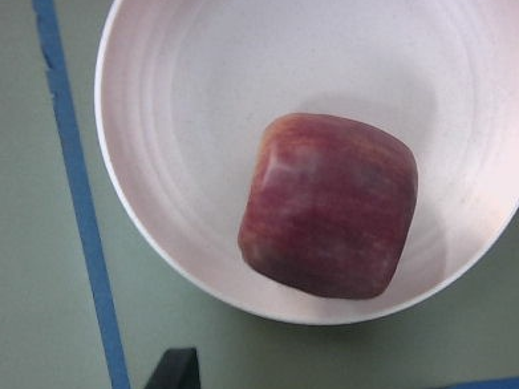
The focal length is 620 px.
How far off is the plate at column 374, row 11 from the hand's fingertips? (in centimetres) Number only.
17.7
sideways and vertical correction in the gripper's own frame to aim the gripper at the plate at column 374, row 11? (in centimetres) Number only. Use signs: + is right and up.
(0.1, 10.3)
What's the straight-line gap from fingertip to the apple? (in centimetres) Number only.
8.5
